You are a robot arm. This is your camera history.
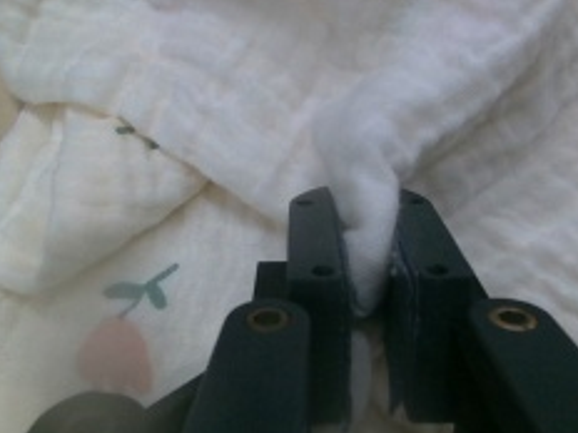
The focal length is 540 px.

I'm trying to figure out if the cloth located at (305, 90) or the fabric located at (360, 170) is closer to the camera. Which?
the fabric
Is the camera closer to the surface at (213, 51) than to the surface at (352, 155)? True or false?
false
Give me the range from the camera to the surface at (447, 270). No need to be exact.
7 centimetres
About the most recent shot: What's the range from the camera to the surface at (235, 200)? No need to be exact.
11 centimetres
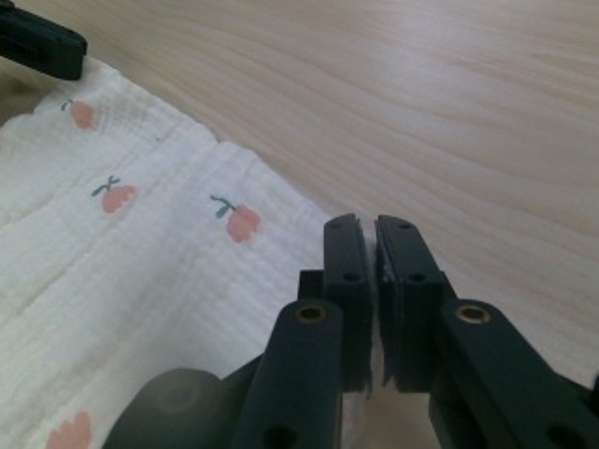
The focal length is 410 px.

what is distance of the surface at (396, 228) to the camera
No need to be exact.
10 centimetres
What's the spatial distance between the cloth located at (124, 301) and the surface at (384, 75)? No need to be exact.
16 centimetres
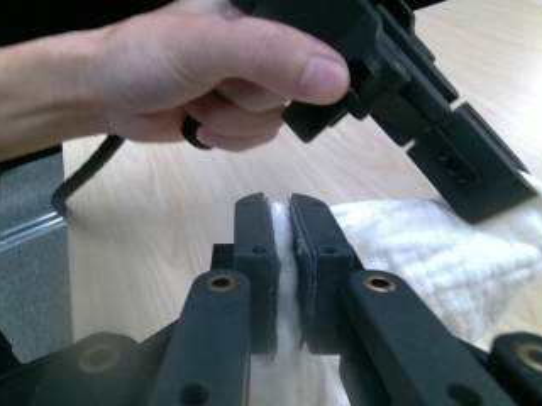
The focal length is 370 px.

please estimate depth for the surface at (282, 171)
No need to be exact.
30 centimetres
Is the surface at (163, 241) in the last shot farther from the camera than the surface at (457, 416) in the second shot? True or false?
true
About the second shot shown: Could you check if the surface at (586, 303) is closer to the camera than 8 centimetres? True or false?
false
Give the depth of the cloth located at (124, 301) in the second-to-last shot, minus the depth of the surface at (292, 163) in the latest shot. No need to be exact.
-15 centimetres
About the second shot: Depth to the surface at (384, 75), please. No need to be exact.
20 centimetres
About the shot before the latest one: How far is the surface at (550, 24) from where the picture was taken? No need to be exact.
19 centimetres
